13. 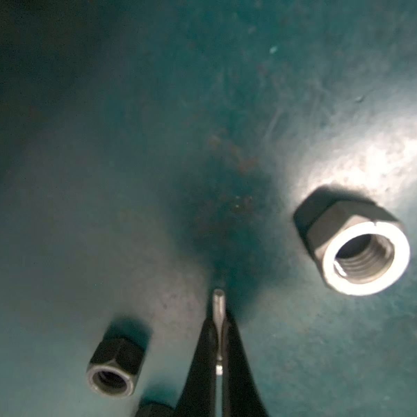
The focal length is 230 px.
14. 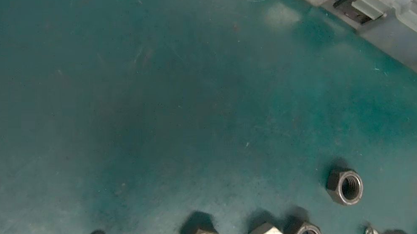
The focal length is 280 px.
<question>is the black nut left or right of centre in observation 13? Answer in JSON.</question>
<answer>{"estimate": "left"}</answer>
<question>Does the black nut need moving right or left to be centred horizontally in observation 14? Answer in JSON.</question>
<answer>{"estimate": "left"}</answer>
